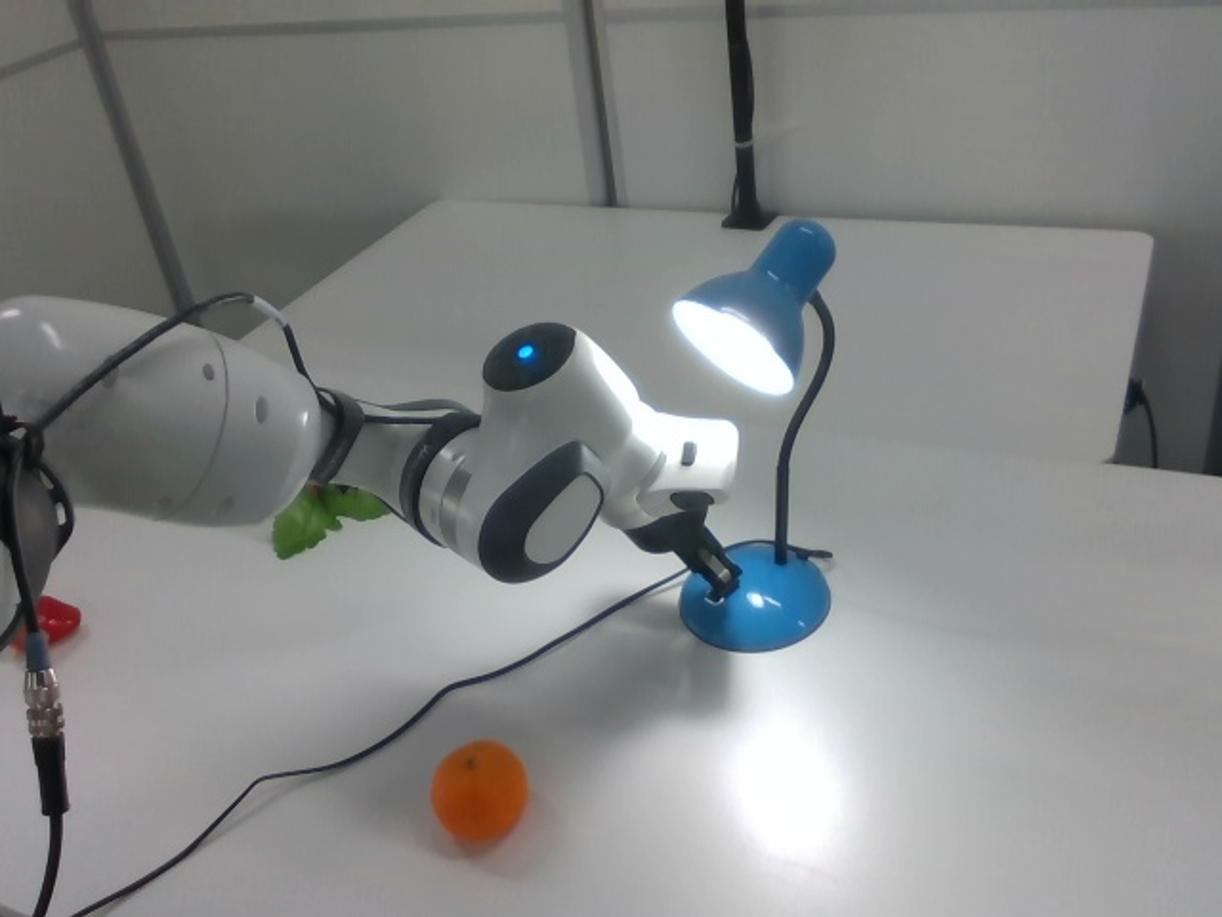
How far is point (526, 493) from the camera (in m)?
0.782
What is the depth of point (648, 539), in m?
0.924
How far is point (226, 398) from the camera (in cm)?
61.5
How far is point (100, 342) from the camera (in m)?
0.573
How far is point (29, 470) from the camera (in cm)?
53.1
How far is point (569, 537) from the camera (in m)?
0.809
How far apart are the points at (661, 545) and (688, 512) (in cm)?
3.6
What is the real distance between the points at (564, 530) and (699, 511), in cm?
16.6
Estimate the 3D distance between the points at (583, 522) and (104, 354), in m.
0.346
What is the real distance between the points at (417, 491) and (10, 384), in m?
0.321
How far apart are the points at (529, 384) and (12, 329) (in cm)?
31.9
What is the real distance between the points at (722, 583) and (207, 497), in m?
0.461
